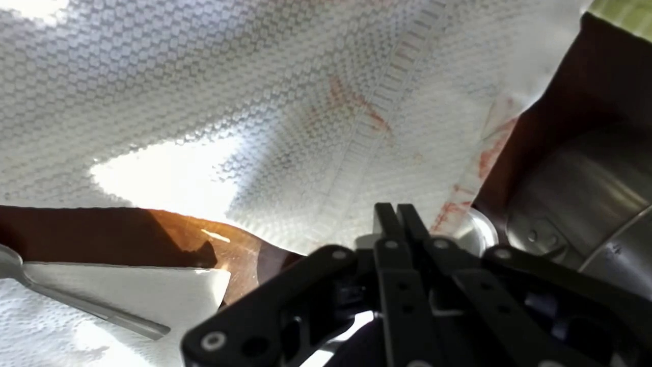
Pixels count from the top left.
is the point at pixel x=571, y=199 more distant from the lens than the spot at x=44, y=97
Yes or no?
Yes.
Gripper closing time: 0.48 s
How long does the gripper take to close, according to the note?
The gripper takes 0.48 s to close.
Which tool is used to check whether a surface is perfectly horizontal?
a spirit level
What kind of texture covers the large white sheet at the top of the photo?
a raised, dimpled embossed pattern
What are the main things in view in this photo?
paper towels, a spoon or similar utensil, metal cookware, a brown surface, a gripper
quick q: the spot at x=555, y=204 farther from cam than the spot at x=216, y=131? Yes or no?
Yes.
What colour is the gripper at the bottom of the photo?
The gripper is black.
